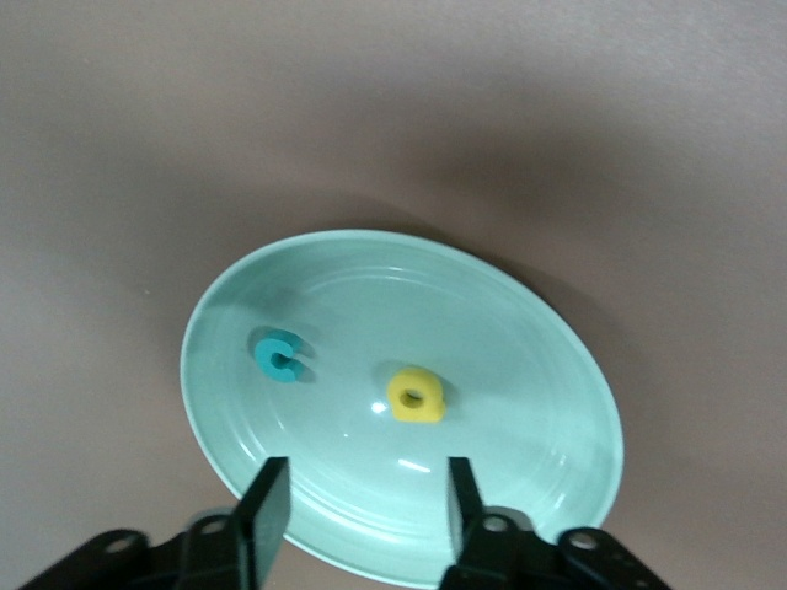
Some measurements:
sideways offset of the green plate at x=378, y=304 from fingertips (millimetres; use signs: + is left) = -2
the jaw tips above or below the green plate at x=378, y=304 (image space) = below
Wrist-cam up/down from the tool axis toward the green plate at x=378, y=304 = up
